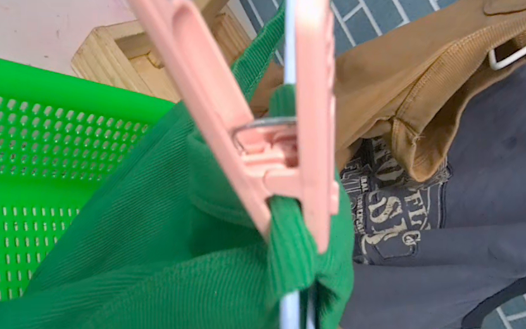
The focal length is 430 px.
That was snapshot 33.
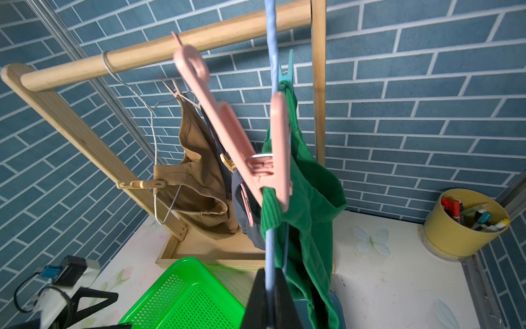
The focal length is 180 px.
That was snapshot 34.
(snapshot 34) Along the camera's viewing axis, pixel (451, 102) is 0.366 m out.
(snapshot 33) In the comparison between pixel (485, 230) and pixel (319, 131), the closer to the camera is pixel (319, 131).
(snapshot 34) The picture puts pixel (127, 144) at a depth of 0.788 m.
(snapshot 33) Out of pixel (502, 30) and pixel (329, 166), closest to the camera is pixel (329, 166).
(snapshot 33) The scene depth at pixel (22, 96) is 0.280 m.
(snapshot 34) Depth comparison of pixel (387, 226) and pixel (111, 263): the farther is pixel (111, 263).
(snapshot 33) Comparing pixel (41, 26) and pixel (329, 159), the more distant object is pixel (41, 26).
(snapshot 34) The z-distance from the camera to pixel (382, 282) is 0.498 m.
